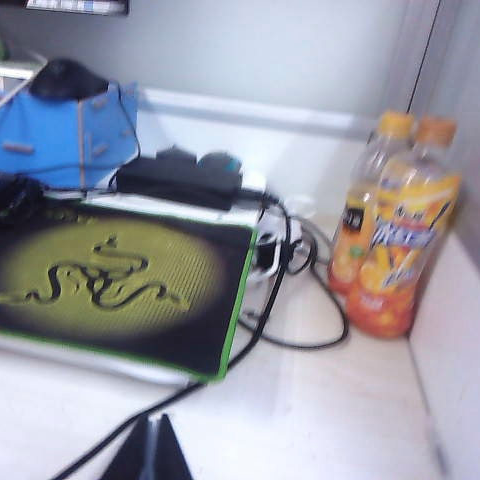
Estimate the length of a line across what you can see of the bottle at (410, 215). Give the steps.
Actual size ≈ 21.6 cm
Edges: (378, 335), (437, 117)
Apparent size = √((437 - 378)² + (335 - 117)²) = 226 px
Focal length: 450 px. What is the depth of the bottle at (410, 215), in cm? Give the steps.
Distance = focal length · actual size / apparent size = 450 · 21.6 / 226 = 43.0 cm
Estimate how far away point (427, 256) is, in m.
0.430
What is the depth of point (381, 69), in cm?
63.7
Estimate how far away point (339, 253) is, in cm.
52.3
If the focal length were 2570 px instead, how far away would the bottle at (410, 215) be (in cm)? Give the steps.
Distance = focal length · actual size / apparent size = 2570 · 21.6 / 226 = 245.6 cm
